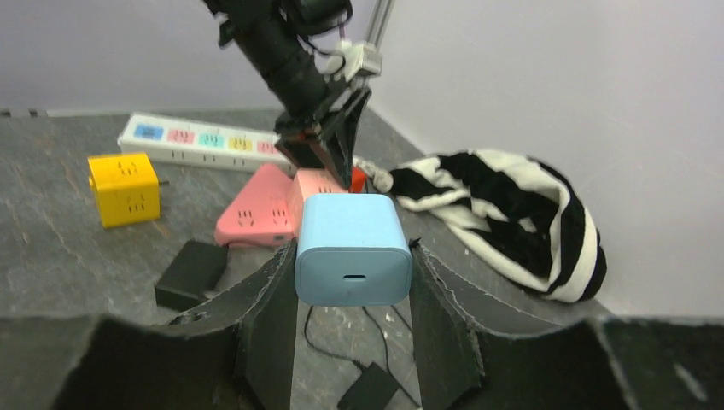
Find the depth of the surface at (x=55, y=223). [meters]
Close to 0.397 meters.
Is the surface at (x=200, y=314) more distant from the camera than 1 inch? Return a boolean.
True
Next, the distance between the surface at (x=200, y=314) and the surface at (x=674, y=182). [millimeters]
I get 639 millimeters.
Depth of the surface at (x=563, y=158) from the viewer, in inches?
Somewhere near 24.1 inches.
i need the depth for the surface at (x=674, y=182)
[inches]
Maybe 19.9 inches.
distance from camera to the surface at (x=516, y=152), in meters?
Roughly 0.672 meters from the viewpoint.
